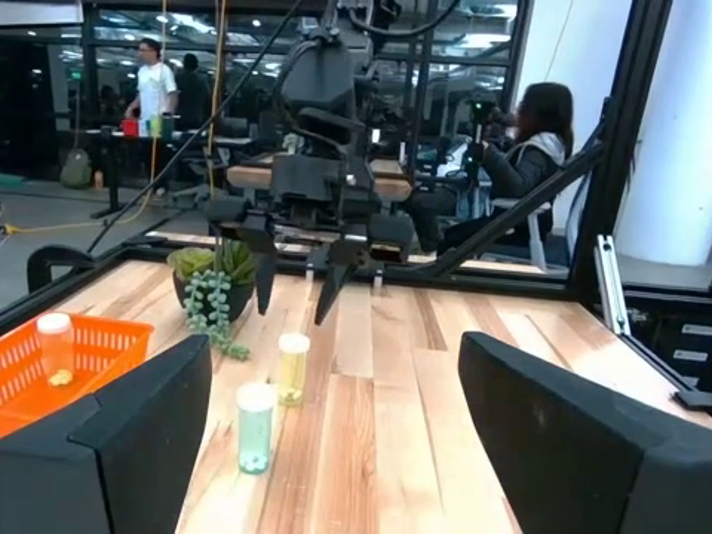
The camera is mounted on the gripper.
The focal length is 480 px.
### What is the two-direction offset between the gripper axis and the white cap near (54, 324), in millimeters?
Left by 226 millimeters, down by 132 millimeters.

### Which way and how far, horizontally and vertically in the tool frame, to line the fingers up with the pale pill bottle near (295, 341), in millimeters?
Left by 12 millimeters, down by 145 millimeters.

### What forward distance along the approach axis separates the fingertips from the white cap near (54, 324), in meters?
0.283 meters.

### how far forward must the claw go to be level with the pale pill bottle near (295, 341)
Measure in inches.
10.9 inches.

